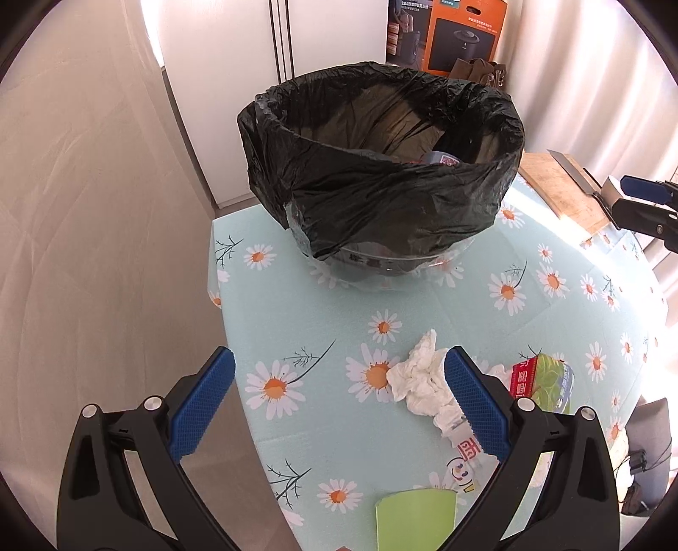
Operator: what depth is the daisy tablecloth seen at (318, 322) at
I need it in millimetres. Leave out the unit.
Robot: 277
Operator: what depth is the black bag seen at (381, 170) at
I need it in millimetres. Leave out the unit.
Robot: 134
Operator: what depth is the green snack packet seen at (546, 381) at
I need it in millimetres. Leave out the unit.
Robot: 164
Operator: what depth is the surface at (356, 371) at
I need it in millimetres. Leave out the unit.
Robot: 250
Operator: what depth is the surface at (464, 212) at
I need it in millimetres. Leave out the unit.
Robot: 151
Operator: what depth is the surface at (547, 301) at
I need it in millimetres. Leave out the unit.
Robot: 282
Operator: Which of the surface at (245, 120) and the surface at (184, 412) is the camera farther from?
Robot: surface at (245, 120)
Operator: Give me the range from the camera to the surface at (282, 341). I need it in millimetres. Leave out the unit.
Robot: 266
